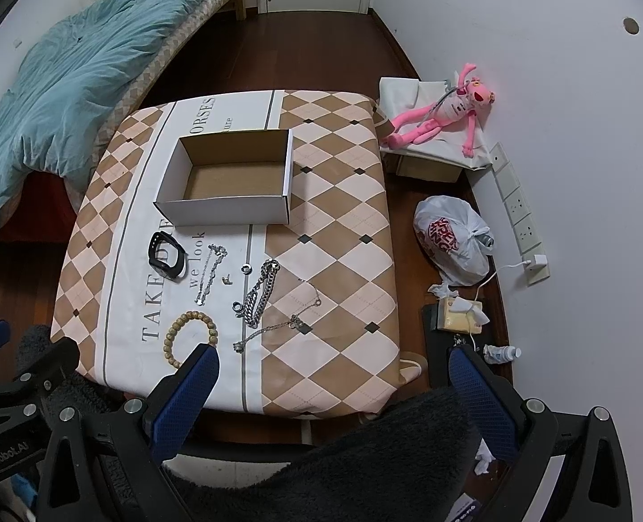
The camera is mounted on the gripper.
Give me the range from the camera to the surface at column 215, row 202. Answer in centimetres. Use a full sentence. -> The z-distance from the camera to the surface at column 215, row 202 is 32 centimetres.
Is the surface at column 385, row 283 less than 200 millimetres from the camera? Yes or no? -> No
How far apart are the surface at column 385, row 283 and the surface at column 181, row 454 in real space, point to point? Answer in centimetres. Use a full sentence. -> The vector from the surface at column 385, row 283 to the surface at column 181, row 454 has a length of 38 centimetres.
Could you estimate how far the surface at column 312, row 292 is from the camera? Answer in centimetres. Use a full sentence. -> From the viewpoint of this photo, the surface at column 312, row 292 is 35 centimetres away.
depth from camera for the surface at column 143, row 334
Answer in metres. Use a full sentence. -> Along the camera's viewing axis, the surface at column 143, row 334 is 0.32 metres out.
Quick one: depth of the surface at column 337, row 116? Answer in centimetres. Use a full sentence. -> The z-distance from the camera to the surface at column 337, row 116 is 47 centimetres.
